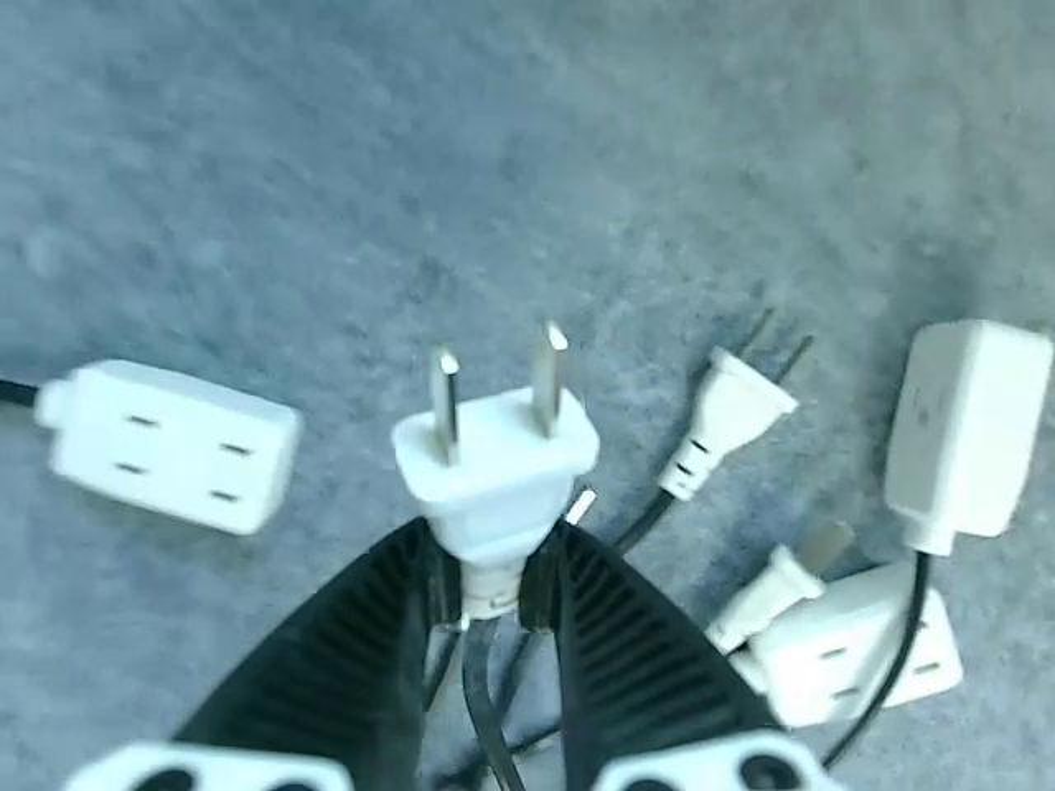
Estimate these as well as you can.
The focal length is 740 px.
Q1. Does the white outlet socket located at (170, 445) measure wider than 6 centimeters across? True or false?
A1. false

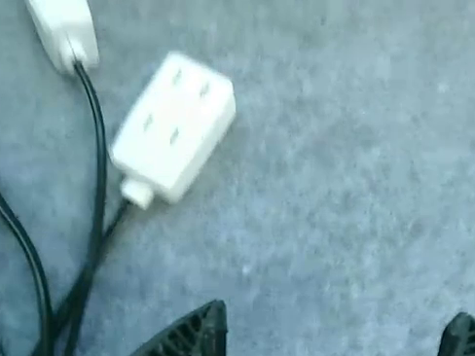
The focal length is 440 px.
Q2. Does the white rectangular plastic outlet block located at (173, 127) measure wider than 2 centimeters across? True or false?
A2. true

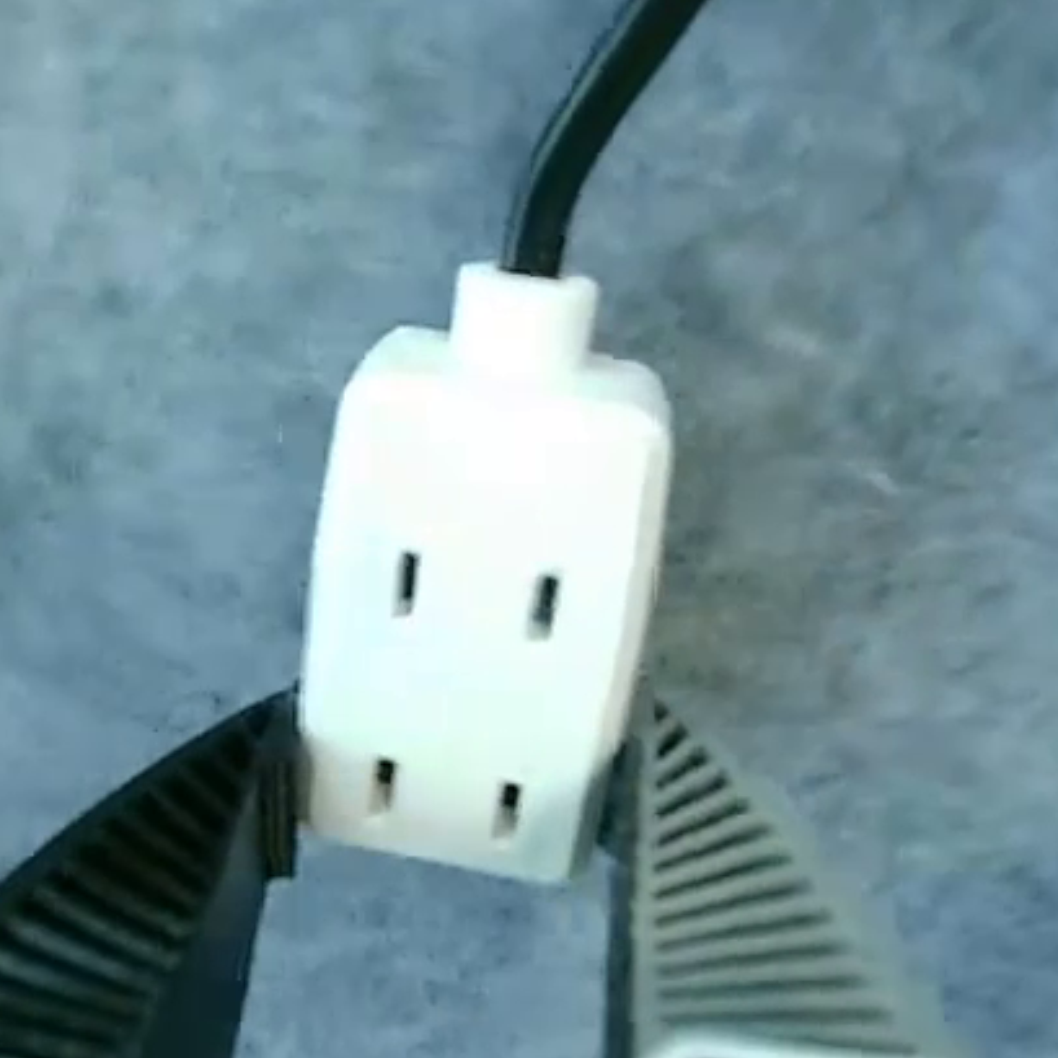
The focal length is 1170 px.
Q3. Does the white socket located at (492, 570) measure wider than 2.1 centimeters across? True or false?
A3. true

